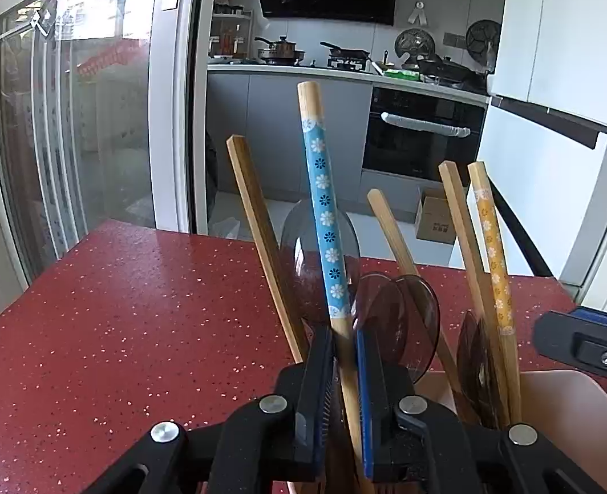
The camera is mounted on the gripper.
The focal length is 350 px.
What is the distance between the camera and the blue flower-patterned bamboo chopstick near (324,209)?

0.116 meters

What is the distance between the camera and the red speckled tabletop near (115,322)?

0.341 meters

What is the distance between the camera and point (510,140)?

0.846 meters

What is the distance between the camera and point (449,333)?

0.354 meters

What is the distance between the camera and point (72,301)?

0.361 meters

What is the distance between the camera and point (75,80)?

0.512 meters

